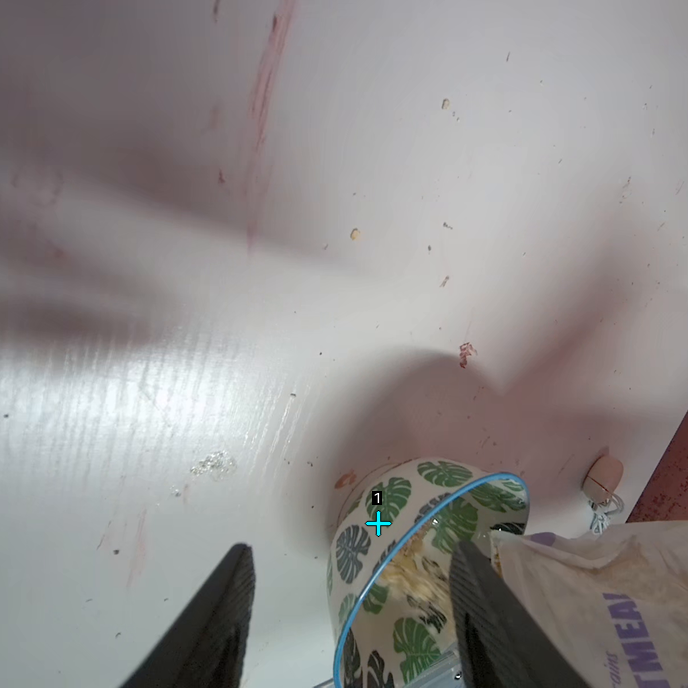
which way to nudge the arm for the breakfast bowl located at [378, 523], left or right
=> right
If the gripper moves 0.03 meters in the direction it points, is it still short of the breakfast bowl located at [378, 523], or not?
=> yes
